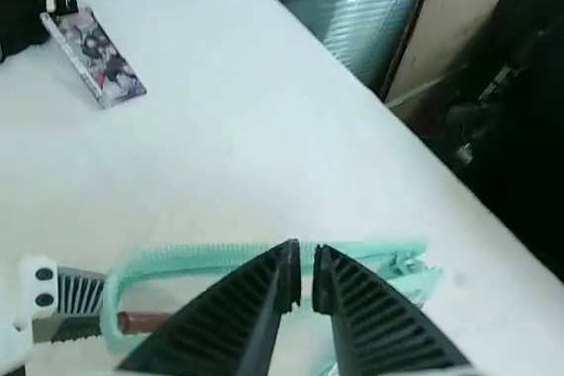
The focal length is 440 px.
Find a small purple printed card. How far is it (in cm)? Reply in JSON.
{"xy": [95, 55], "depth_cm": 42.3}
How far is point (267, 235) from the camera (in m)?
0.398
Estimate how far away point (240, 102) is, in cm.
48.5
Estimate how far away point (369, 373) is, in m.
0.083
